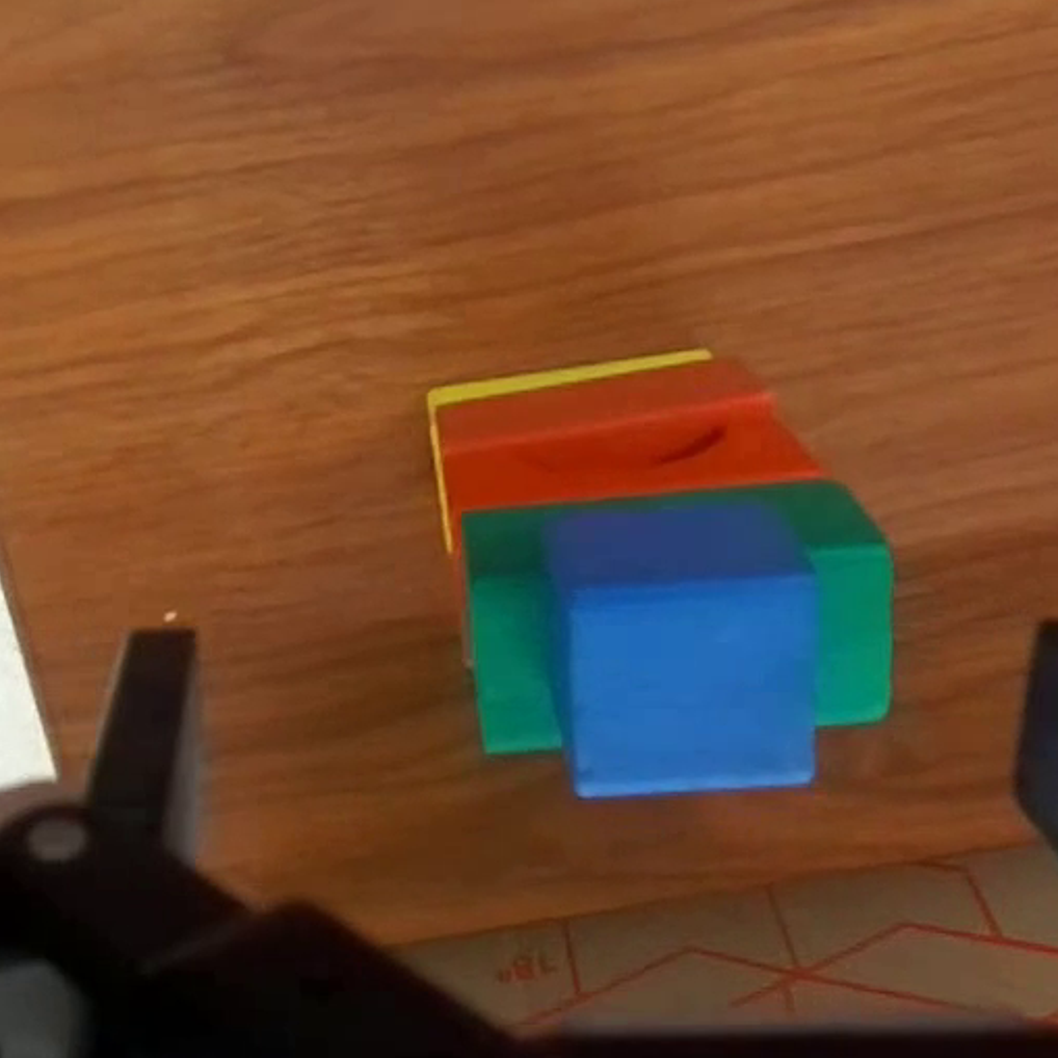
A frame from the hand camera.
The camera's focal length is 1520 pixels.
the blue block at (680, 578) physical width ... 3.3 cm.
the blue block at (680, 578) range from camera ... 19.5 cm.
